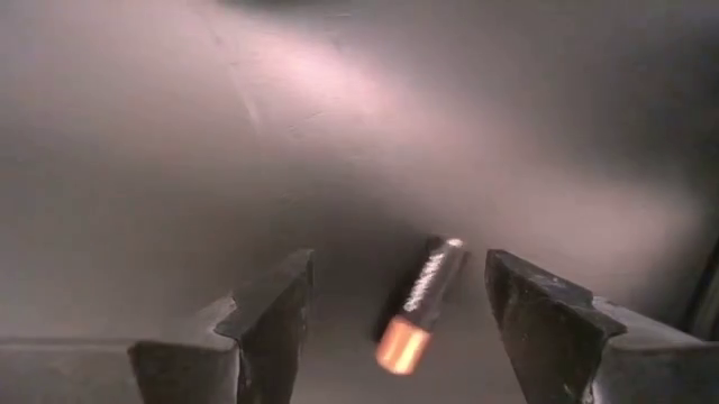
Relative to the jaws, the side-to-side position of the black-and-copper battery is 0.3 inches to the right.
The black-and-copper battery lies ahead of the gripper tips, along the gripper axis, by 1.1 inches.
